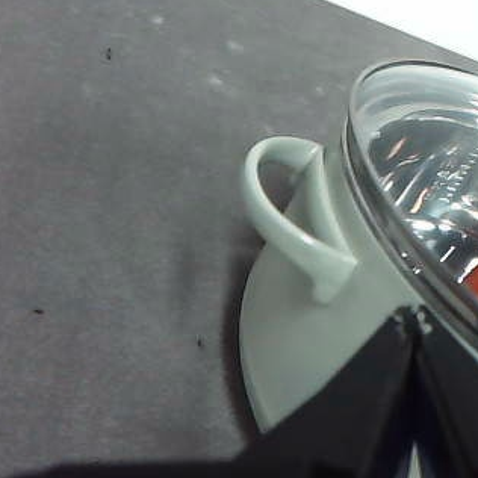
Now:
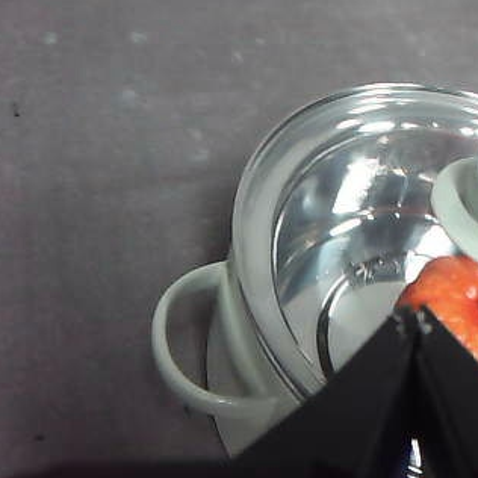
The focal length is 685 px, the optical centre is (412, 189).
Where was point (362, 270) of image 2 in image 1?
hidden
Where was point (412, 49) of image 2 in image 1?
out of view
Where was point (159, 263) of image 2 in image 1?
[207, 211]
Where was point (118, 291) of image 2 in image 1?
[161, 218]
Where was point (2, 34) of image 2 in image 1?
[115, 1]
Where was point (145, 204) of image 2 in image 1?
[207, 162]
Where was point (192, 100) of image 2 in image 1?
[271, 104]
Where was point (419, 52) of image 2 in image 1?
out of view
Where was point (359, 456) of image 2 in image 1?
on the gripper
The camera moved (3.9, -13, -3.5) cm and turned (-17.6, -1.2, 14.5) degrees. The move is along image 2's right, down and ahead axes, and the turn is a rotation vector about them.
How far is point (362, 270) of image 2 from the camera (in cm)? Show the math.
Same point in image 1: hidden, so can't triangulate
Depth ≈ 43.9 cm
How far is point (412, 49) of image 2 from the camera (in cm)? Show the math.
Same point in image 1: out of view, so can't triangulate
Depth ≈ 67.1 cm
